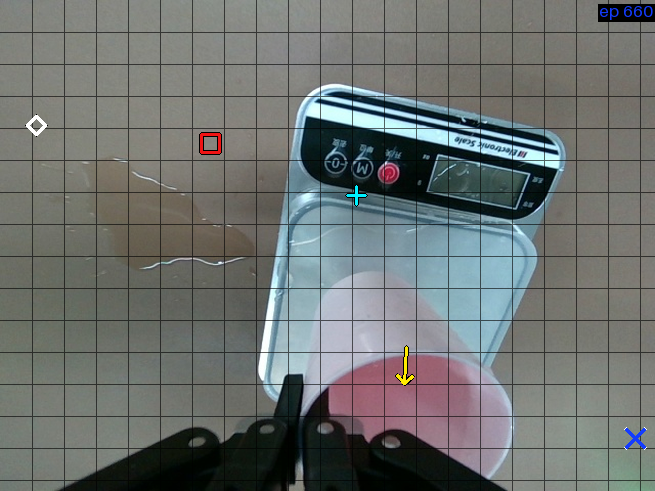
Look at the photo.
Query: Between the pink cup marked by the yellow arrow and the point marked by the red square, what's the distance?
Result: 16.7 cm.
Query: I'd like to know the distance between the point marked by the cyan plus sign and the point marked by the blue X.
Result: 33.8 cm.
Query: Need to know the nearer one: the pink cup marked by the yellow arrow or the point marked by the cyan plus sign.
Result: The pink cup marked by the yellow arrow.
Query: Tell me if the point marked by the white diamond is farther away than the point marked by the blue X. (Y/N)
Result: N.
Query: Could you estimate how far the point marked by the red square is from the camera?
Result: 22.7 cm.
